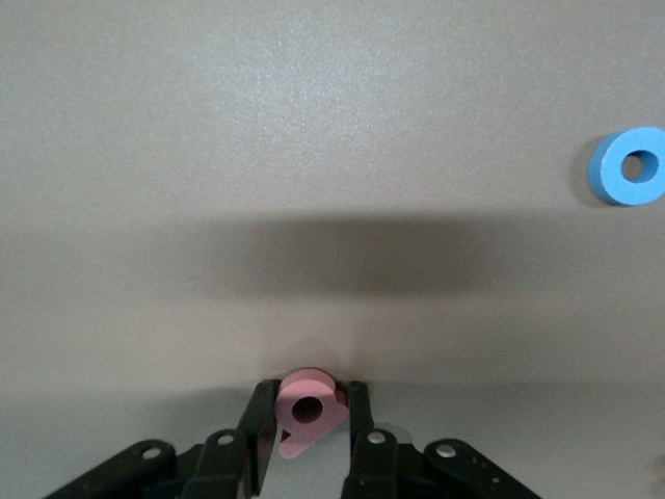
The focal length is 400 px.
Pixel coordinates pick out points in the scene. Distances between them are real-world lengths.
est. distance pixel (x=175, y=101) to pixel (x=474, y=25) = 4.0 inches
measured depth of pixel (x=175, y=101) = 5.4 inches
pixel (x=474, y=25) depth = 5.0 inches
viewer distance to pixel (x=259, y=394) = 5.8 inches
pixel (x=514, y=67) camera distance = 5.1 inches
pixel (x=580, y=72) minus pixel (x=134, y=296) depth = -0.8 inches
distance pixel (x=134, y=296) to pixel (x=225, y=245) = 1.6 inches
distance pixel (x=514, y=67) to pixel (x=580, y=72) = 0.8 inches
